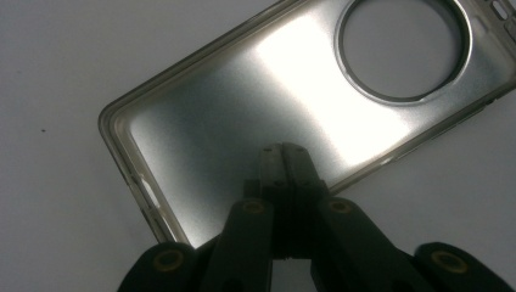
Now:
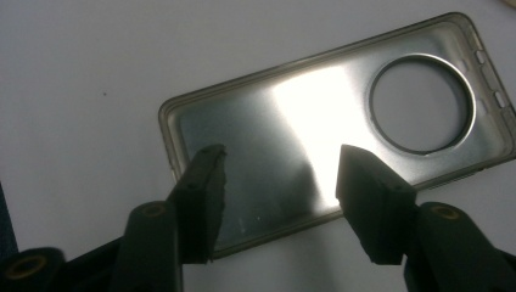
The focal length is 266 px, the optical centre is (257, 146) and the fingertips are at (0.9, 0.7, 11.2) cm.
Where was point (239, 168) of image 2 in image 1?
[207, 168]
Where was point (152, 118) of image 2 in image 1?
[96, 135]
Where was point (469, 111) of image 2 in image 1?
[464, 34]
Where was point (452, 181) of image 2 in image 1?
[457, 124]
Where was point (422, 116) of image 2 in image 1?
[408, 54]
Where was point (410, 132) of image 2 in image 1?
[398, 76]
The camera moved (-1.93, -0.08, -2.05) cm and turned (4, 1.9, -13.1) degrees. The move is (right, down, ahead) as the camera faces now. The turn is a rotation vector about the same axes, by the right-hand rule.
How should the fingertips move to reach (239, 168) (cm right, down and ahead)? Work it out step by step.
Same point in image 1: (207, 168)
Lens distortion: small
With the camera's turn undone = (207, 168) rotated by (-4, -1.9, 13.1) degrees = (192, 174)
Disparity in x = 192 − 239 = -47 px
Pixels from centre = 192 − 257 = -65 px
Depth = (focal length × move right − pixels from centre × move ahead) ÷ disparity = (266 × (-1.93) − (-65) × (-2.05)) ÷ (-47) = (-513.38 − 133.25) ÷ (-47) = -646.63 ÷ (-47) = 13.8 cm
Right of the camera = (x − centre x) × depth ÷ focal length = (239 − 257) × 13.8 ÷ 266 = -0.9 cm
Down from the camera = (y − centre y) × depth ÷ focal length = (168 − 146) × 13.8 ÷ 266 = 1.1 cm
Offset = (right, down, depth) − fingertips = (-0.9, 1.1, 13.8) − (0.9, 0.7, 11.2) = (-1.8, 0.4, 2.6) cm
If I closed now, would that point be between the fingertips? no
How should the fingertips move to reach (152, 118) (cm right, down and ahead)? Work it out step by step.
Same point in image 1: (96, 135)
Lens distortion: small
With the camera's turn undone = (96, 135) rotated by (-4, -1.9, 13.1) degrees = (89, 116)
Disparity in x = 89 − 152 = -63 px
Pixels from centre = 89 − 257 = -168 px
Depth = (focal length × move right − pixels from centre × move ahead) ÷ disparity = (266 × (-1.93) − (-168) × (-2.05)) ÷ (-63) = (-513.38 − 344.4) ÷ (-63) = -857.78 ÷ (-63) = 13.6 cm
Right of the camera = (x − centre x) × depth ÷ focal length = (152 − 257) × 13.6 ÷ 266 = -5.4 cm
Down from the camera = (y − centre y) × depth ÷ focal length = (118 − 146) × 13.6 ÷ 266 = -1.4 cm
Offset = (right, down, depth) − fingertips = (-5.4, -1.4, 13.6) − (0.9, 0.7, 11.2) = (-6.3, -2.1, 2.4) cm
If I closed now, would that point be between the fingertips? no
